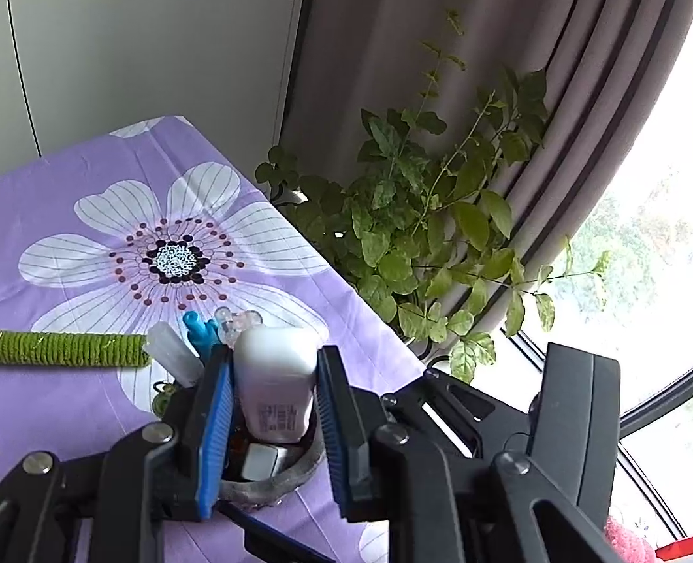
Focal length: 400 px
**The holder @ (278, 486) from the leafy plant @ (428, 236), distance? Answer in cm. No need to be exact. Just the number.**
51

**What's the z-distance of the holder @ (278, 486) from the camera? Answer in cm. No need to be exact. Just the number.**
14

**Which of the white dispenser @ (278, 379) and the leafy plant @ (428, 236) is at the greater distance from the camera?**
leafy plant

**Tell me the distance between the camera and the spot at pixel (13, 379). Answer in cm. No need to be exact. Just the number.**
20

